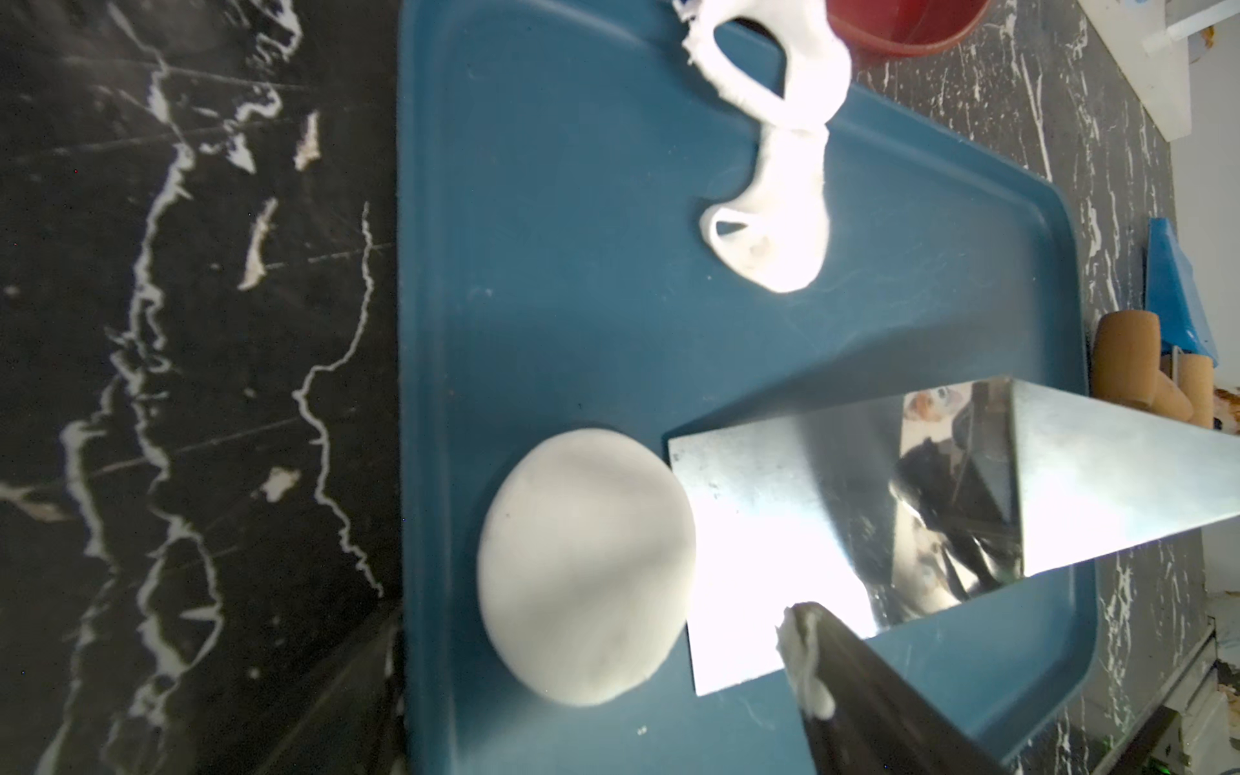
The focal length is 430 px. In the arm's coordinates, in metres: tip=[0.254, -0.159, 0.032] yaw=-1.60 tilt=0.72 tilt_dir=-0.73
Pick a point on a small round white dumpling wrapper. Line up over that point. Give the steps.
Small round white dumpling wrapper: pixel (588, 550)
Where the gripper would land: (582, 600)
Offset right in the image: about 0.002 m
Offset up in the image: about 0.011 m
Image right, in the arm's axes = (cos(yaw), sin(yaw)) = (cos(-1.60), sin(-1.60)) = (-0.029, -1.000)
Image up, in the arm's axes = (-sin(yaw), cos(yaw)) = (1.000, -0.029)
Move = offset right * image right + offset up * image up = 0.002 * (-0.029, -1.000) + 0.011 * (1.000, -0.029) = (0.011, -0.002) m
New position = tip + move = (0.254, -0.159) + (0.011, -0.002) = (0.265, -0.161) m
Distance to move = sqrt(0.011^2 + (-0.002)^2) = 0.011 m
Lined up before the move (within 0.02 m)? 0.011 < 0.02, so yes
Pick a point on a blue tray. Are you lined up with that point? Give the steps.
Blue tray: pixel (575, 313)
Where the gripper would land: (582, 600)
Offset right in the image: about 0.002 m
Offset up in the image: about 0.068 m
Image right, in the arm's axes = (cos(yaw), sin(yaw)) = (cos(-1.60), sin(-1.60)) = (-0.029, -1.000)
Image up, in the arm's axes = (-sin(yaw), cos(yaw)) = (1.000, -0.029)
Move = offset right * image right + offset up * image up = 0.002 * (-0.029, -1.000) + 0.068 * (1.000, -0.029) = (0.068, -0.004) m
New position = tip + move = (0.254, -0.159) + (0.068, -0.004) = (0.322, -0.163) m
Distance to move = sqrt(0.068^2 + (-0.004)^2) = 0.068 m
Lined up (within 0.02 m)? 0.068 >= 0.02, so no
